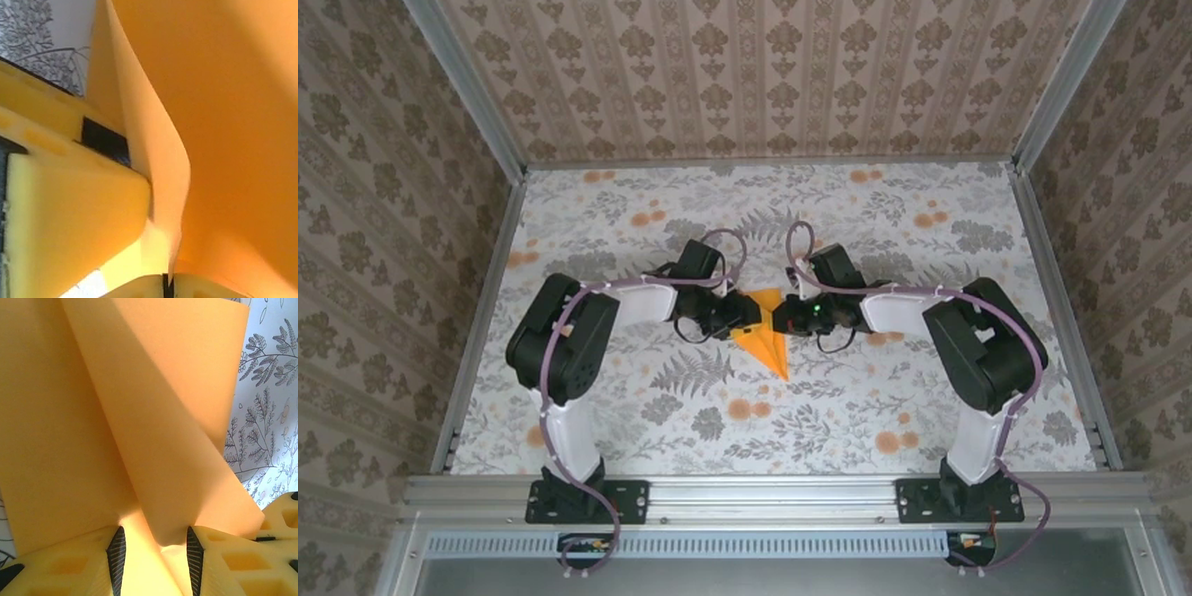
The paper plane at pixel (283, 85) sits 10.0 cm from the camera.
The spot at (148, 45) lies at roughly 12.7 cm from the camera.
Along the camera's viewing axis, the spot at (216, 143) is 11.5 cm out.
